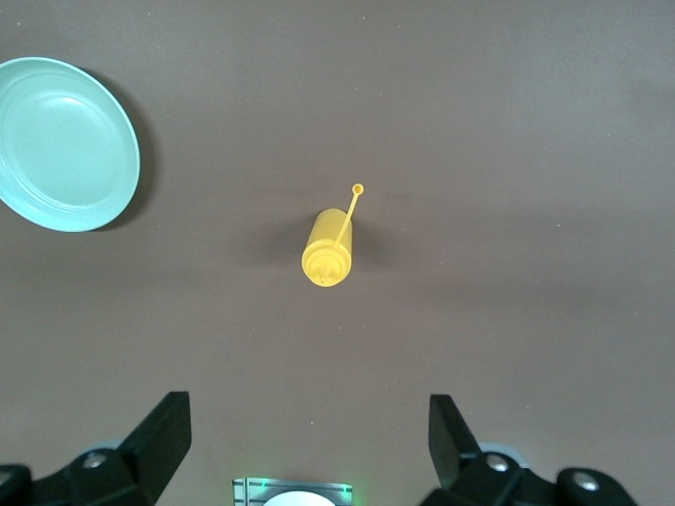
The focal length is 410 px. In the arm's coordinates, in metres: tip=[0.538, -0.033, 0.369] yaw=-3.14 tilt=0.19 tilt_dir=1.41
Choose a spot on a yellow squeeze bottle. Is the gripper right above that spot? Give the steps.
Yellow squeeze bottle: at (327, 257)
Going straight down, the gripper lands at: (332, 252)
Gap right in the image ≈ -0.004 m
Gap up in the image ≈ -0.005 m
Image right, in the arm's axes = (cos(yaw), sin(yaw)) = (cos(-3.14), sin(-3.14)) = (-1.000, -0.002)
Image up, in the arm's axes = (-sin(yaw), cos(yaw)) = (0.002, -1.000)
Move = gap right × image right + gap up × image up = -0.004 × (-1.000, -0.002) + (-0.005) × (0.002, -1.000) = (0.004, 0.005) m
Target = tip + move = (0.538, -0.033) + (0.004, 0.005) = (0.542, -0.028) m
Length of the move = √(0.004² + 0.005²) = 0.006 m
Lined up (within 0.02 m)? 0.006 < 0.02, so yes
